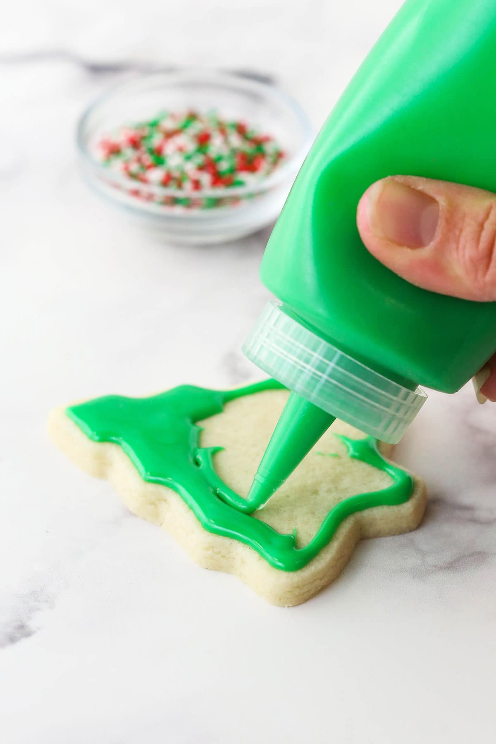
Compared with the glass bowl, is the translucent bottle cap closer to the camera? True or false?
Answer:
True.
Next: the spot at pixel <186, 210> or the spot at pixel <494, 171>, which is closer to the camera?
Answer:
The spot at pixel <494, 171> is closer.
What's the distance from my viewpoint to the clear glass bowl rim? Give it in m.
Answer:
The clear glass bowl rim sits about 0.411 m away.
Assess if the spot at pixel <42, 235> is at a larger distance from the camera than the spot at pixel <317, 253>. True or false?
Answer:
True.
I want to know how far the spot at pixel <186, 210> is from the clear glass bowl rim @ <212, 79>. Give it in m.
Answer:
Straight line: 0.077 m.
